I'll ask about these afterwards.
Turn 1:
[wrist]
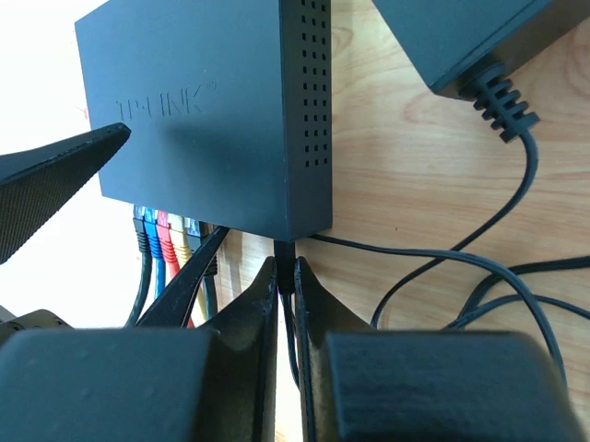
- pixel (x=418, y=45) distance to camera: 3 inches.
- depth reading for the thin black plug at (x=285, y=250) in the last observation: 5 inches.
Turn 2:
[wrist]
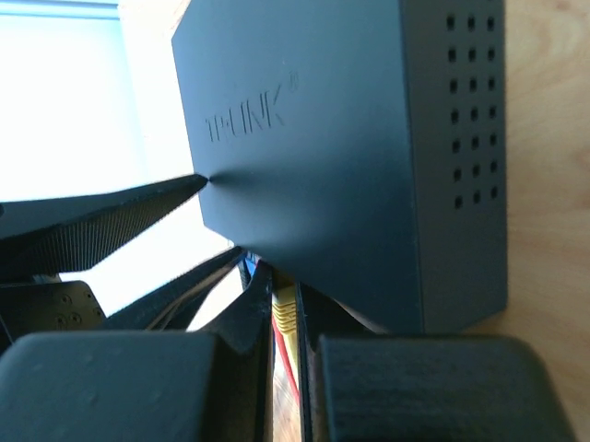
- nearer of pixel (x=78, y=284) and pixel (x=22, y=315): Pixel (x=22, y=315).
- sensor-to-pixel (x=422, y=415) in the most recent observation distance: 1 inch.
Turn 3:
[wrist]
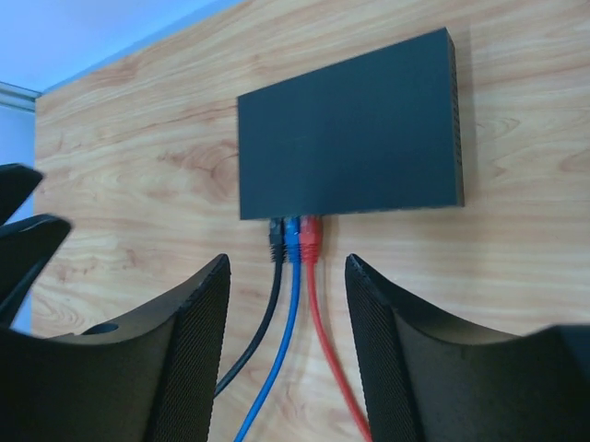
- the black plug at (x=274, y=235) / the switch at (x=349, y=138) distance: 4 inches.
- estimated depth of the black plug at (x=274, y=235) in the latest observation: 11 inches.
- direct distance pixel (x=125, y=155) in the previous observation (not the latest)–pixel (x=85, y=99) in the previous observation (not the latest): 4 inches.
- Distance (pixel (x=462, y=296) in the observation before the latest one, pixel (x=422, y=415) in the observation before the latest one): 2 inches.
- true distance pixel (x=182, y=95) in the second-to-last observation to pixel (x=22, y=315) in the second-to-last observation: 5 inches.
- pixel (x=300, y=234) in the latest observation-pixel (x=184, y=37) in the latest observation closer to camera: Pixel (x=300, y=234) in the latest observation.
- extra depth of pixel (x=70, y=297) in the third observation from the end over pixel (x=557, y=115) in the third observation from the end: 13 inches.
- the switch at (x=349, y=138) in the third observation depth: 9 inches.
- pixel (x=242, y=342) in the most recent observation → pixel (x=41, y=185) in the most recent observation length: 18 inches.
